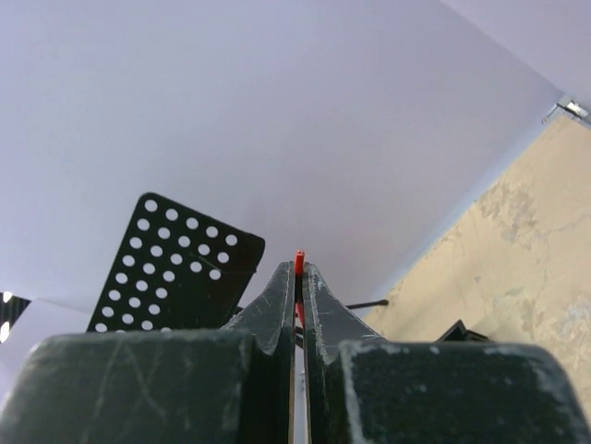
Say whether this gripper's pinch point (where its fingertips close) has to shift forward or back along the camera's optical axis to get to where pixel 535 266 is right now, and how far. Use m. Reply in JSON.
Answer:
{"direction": "forward", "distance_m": 0.508}

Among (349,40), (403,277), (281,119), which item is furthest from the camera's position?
(403,277)

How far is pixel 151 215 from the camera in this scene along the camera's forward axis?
0.719m

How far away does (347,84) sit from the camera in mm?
749

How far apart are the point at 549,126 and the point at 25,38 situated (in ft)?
3.492

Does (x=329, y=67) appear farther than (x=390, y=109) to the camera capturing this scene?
No

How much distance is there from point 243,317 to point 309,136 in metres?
0.764

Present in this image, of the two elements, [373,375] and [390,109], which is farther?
[390,109]

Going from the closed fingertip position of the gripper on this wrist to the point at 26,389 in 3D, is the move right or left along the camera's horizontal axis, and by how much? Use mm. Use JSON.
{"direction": "left", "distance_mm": 23}

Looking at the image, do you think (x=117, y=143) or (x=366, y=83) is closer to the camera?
(x=366, y=83)

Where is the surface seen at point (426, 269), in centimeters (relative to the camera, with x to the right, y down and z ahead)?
(31.7, 10.8, 93.4)

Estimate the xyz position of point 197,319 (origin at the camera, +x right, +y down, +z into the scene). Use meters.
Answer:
(-0.233, 0.202, 0.798)

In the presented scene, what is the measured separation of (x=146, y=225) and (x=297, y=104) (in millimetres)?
400

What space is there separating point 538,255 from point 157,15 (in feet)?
2.749

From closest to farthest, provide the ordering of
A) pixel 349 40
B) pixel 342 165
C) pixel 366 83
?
pixel 349 40, pixel 366 83, pixel 342 165

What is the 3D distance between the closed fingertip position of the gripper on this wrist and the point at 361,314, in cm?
103.2

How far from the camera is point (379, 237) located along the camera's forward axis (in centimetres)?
97.9

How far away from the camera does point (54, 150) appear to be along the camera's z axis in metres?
0.839

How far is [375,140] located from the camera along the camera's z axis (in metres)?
0.821

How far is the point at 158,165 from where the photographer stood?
2.831ft

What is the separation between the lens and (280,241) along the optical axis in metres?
0.995

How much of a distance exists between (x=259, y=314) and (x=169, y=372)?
0.195 ft

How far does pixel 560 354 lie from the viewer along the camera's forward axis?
56.2 centimetres

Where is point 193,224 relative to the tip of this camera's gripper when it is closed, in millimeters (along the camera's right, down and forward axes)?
(-219, -25, 583)

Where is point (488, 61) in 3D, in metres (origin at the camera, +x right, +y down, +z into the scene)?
(0.370, -0.330, 0.715)

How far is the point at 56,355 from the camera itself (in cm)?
3.3

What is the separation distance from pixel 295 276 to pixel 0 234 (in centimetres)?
119.3
